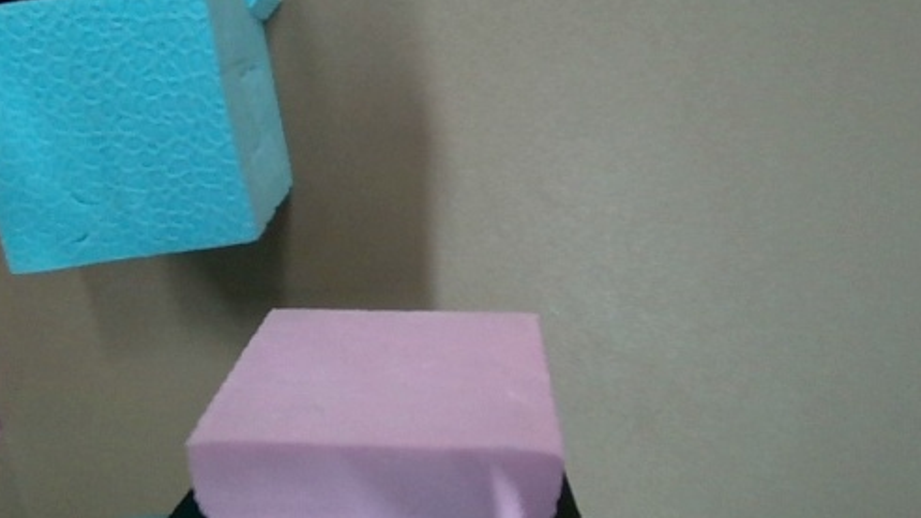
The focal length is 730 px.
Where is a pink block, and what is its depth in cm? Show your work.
Position in the image: (377, 451)
Edges: (196, 490), (558, 490)
Size in pixels = 558 - 196 = 362 px
Actual size ≈ 6.0 cm
Distance = focal length * actual size / size in pixels = 730 * 6.0 / 362 = 12.1 cm
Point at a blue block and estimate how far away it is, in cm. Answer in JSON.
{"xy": [119, 107], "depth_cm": 15.6}
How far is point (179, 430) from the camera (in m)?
0.24
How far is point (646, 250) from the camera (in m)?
0.23
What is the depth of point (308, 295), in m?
0.23
